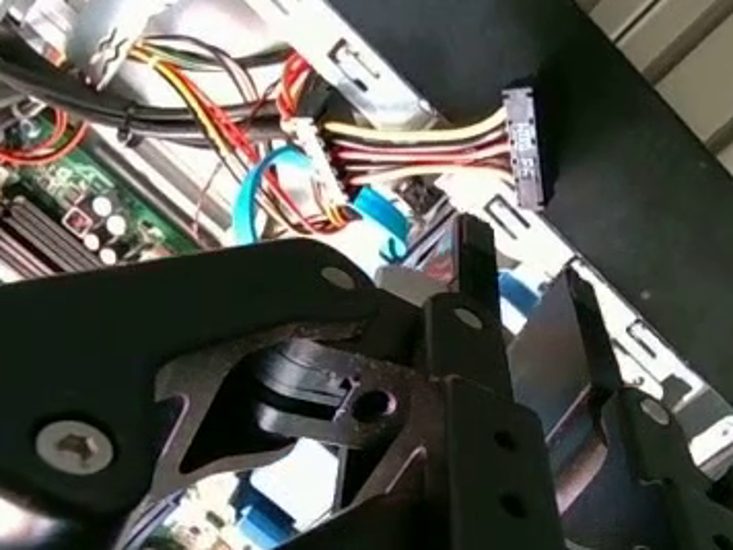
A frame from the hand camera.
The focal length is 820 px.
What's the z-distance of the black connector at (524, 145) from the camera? approx. 15.8 cm
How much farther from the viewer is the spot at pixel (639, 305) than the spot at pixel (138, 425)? approx. 10.4 cm
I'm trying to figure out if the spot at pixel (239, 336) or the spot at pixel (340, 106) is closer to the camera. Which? the spot at pixel (239, 336)
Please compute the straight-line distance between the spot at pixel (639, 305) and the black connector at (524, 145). approx. 5.0 cm
